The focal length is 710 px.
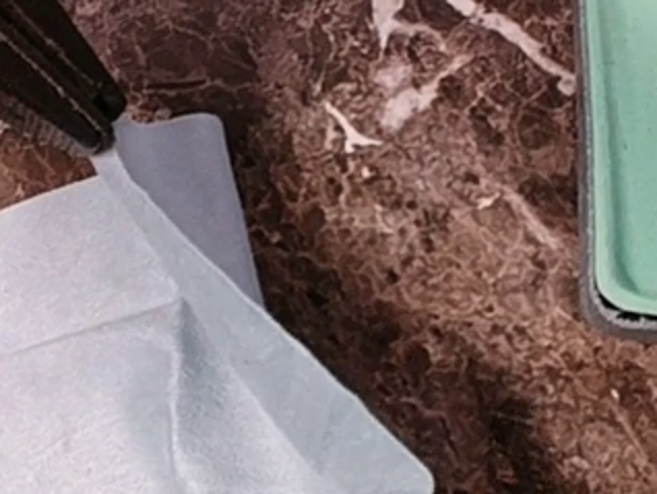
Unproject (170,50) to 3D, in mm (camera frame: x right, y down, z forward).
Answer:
(-44, -54, 187)

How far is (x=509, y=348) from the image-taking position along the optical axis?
0.14 m

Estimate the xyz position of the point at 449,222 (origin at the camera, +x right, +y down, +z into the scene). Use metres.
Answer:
(0.027, -0.006, 0.156)

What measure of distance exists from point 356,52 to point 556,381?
9.4cm

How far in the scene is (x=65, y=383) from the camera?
0.529 feet

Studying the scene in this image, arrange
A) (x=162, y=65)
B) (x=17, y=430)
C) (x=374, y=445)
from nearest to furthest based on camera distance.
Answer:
(x=374, y=445), (x=17, y=430), (x=162, y=65)

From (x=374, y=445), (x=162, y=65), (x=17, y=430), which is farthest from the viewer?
(x=162, y=65)

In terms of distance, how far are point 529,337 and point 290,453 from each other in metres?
0.06

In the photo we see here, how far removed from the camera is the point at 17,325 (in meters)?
0.17

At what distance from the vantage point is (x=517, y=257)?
5.92 inches

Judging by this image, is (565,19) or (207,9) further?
(207,9)

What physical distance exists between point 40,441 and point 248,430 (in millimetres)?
55

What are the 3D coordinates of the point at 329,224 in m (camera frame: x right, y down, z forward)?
(0.000, -0.005, 0.162)

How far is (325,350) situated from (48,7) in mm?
89

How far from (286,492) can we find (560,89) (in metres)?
0.11

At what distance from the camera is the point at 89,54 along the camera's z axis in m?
0.12

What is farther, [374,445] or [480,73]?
[480,73]

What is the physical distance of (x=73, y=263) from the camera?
171 mm

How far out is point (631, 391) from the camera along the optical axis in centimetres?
13.6

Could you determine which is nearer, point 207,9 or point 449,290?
point 449,290

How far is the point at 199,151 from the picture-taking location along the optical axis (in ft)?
0.56

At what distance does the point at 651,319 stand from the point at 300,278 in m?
0.08

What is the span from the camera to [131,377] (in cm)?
15.9
